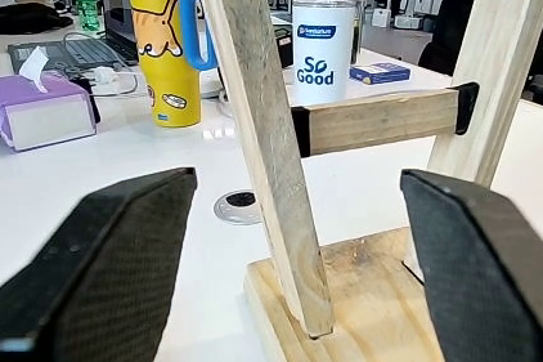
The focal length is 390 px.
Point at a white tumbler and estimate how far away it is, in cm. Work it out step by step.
Pixel: (321, 22)
Edges: (294, 52), (350, 52)
Size in pixels = 350 − 294 = 56 px
Real size ≈ 7.8 cm
Depth = focal length × real size ÷ size in pixels = 390 × 7.8 ÷ 56 = 54.3 cm
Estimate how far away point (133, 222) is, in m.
0.069
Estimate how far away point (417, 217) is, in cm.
9.2
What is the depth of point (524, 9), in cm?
20.3
